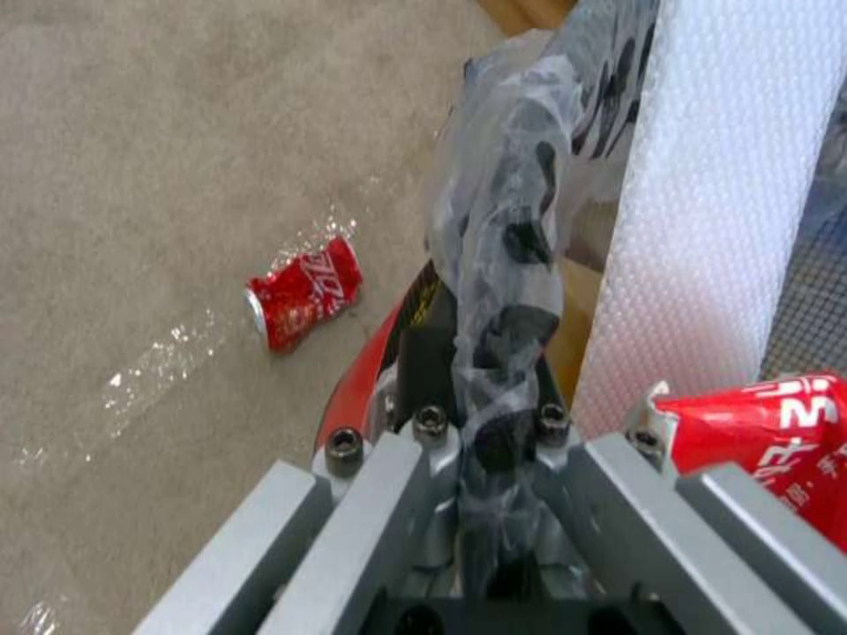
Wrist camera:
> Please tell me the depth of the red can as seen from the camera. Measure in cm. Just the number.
47.1
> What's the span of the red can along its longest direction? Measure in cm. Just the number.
11.8
